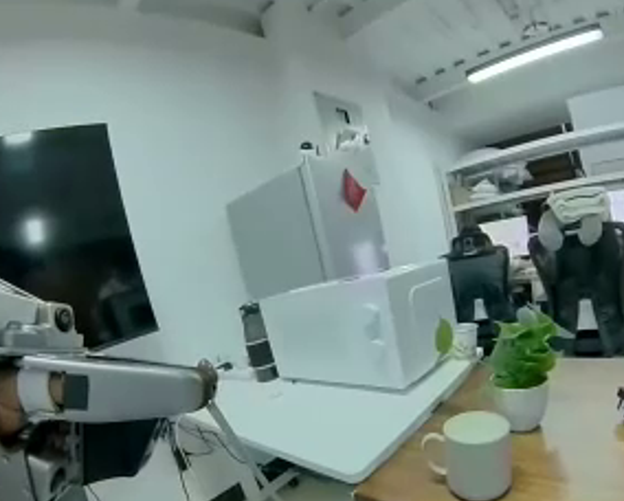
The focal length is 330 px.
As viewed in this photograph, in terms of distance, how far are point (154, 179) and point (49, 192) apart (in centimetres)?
59.9

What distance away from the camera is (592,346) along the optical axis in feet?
4.40

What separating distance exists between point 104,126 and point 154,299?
2.240ft

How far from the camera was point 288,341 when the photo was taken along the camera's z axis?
89.1 cm

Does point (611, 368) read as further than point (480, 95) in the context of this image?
No

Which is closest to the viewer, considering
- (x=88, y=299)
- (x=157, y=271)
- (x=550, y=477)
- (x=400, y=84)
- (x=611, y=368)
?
(x=550, y=477)

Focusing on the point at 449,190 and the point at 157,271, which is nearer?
the point at 157,271

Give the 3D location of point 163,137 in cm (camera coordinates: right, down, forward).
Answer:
(-67.2, -55.0, 153.6)

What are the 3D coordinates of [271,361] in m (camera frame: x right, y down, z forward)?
(-0.127, 0.333, 0.973)

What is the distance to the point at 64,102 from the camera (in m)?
1.26

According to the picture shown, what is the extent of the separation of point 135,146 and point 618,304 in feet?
7.76

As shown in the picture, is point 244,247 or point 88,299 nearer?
point 88,299

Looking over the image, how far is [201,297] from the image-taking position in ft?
4.81

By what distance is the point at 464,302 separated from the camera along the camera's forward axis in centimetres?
234.0

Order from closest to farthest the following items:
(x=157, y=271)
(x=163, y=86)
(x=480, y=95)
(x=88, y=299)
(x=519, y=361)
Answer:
(x=519, y=361)
(x=88, y=299)
(x=157, y=271)
(x=163, y=86)
(x=480, y=95)

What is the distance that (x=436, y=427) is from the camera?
514 millimetres

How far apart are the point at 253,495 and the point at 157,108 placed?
77.48 inches

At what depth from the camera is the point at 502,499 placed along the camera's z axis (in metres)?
0.29

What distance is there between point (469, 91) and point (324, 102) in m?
2.44

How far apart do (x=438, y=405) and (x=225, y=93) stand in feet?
6.03

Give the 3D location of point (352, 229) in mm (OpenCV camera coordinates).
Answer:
(176, -94, 1489)

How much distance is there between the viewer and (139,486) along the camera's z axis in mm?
1041

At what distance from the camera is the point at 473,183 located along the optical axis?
11.581 ft
